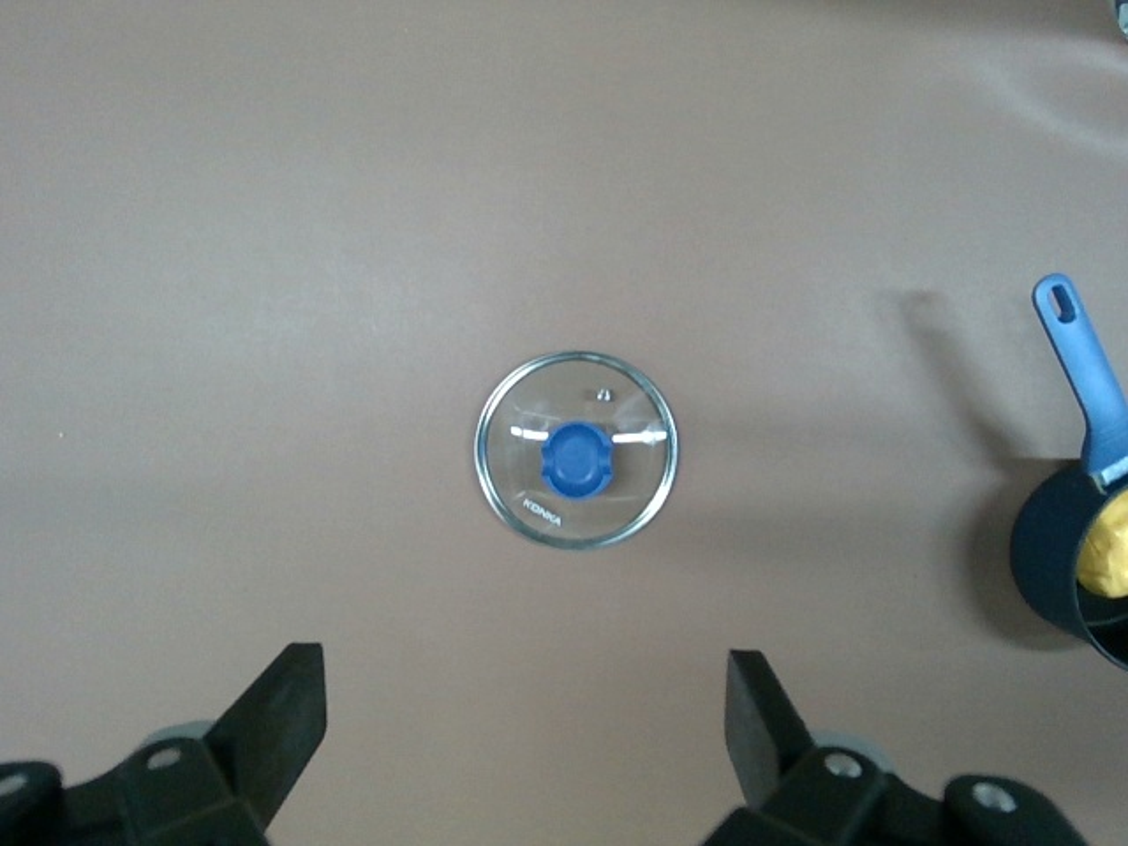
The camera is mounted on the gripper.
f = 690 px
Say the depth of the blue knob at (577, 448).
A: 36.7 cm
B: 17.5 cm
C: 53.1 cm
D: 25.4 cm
C
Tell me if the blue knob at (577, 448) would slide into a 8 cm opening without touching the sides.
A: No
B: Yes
B
